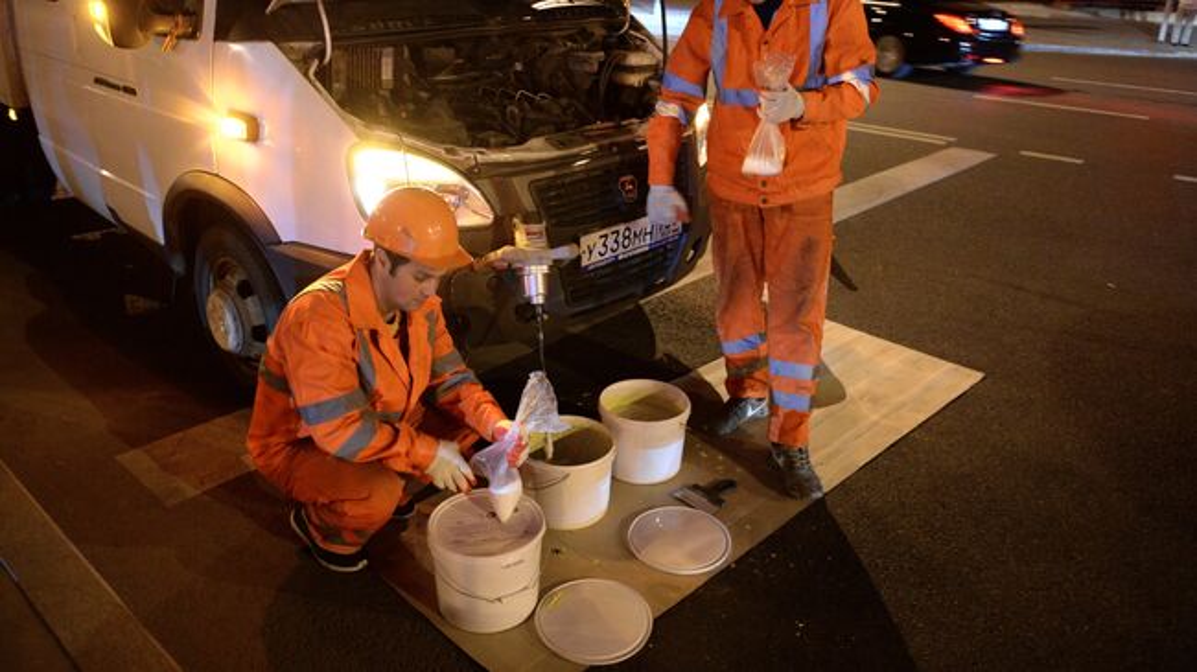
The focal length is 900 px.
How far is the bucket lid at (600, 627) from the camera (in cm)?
256.8
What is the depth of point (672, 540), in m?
2.92
